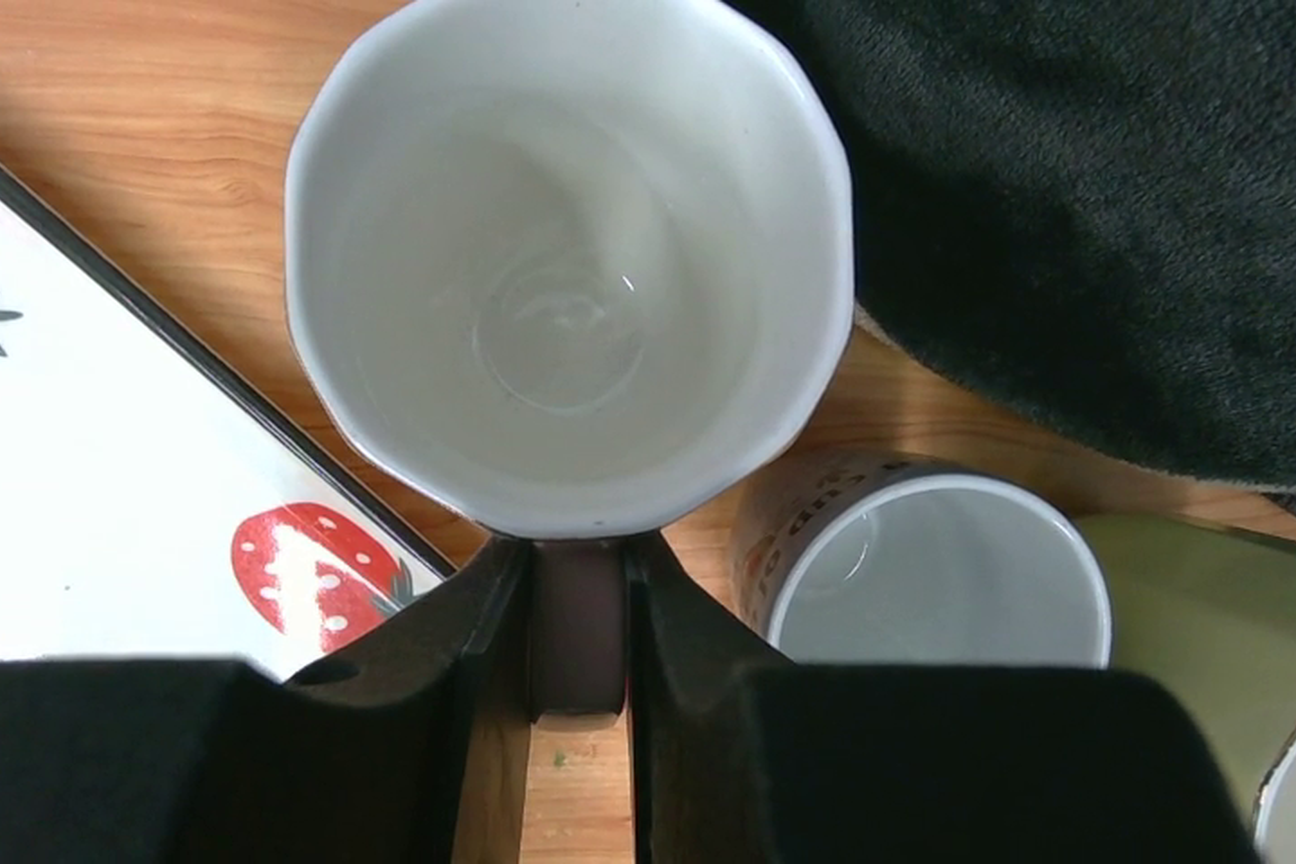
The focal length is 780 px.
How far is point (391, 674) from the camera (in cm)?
7.2
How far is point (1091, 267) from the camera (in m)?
0.175
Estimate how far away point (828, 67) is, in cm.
19.0
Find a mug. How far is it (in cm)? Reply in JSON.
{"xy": [571, 211], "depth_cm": 13.8}
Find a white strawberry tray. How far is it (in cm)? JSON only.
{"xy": [108, 513], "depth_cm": 21.8}
